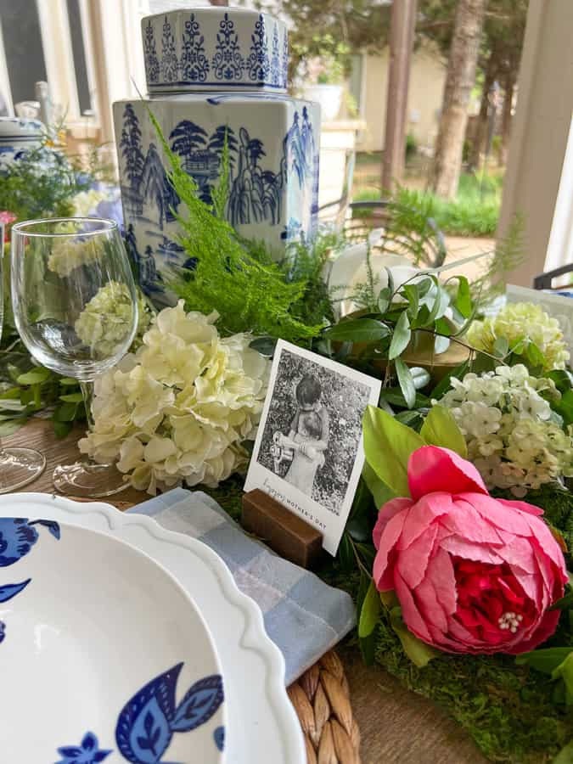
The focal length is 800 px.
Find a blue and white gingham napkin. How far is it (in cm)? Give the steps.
Position in the image: (262, 580)
Edge pixels: (164, 493), (334, 644)
Size in pixels = sqrt((334 - 164)^2 + (644 - 493)^2) = 227 px
Physical size ≈ 13.4 cm
Depth = focal length * physical size / size in pixels = 800 * 13.4 / 227 = 47.2 cm
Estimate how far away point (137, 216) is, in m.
0.74
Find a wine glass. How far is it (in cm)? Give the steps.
Position in the image: (75, 317)
Edge pixels: (63, 220), (93, 495)
Size in pixels = sqrt((93 - 63)^2 + (495 - 220)^2) = 277 px
Physical size ≈ 19.0 cm
Depth = focal length * physical size / size in pixels = 800 * 19.0 / 277 = 54.9 cm
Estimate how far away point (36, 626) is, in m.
0.42
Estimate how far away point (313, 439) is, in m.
0.51
